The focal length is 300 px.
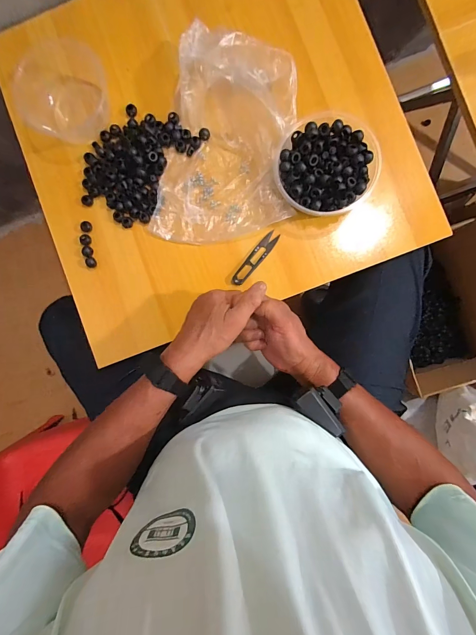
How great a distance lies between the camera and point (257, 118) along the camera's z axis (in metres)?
0.46

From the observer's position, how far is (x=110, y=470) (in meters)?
0.35

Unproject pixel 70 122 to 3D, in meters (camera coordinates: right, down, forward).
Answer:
(-0.279, -0.325, 0.510)

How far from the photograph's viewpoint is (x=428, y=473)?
1.142 ft

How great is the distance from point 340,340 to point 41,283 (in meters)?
1.03

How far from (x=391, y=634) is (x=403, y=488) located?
0.22 meters

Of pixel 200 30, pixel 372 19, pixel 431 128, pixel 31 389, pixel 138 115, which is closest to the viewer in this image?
pixel 200 30

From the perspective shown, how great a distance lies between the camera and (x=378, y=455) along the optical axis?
36.5 centimetres

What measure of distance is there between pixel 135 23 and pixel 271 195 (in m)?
0.37

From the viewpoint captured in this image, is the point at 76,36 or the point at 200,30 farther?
the point at 76,36

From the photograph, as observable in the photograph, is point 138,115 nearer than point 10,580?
No

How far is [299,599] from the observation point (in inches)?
6.93

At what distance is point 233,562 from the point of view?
200 millimetres

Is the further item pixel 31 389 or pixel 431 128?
pixel 31 389

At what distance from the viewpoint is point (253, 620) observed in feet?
0.56

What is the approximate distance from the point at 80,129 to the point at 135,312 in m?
0.32

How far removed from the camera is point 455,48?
1.494 ft

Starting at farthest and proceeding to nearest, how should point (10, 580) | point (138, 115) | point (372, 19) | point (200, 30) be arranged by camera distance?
point (372, 19) > point (138, 115) > point (200, 30) > point (10, 580)

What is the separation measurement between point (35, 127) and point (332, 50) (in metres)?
0.49

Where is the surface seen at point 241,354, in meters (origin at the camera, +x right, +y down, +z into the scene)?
(0.008, 0.075, 0.606)

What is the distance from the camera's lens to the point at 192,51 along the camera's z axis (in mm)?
443

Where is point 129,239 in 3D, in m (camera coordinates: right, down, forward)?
(-0.180, -0.129, 0.502)

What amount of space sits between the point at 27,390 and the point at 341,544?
1194 mm
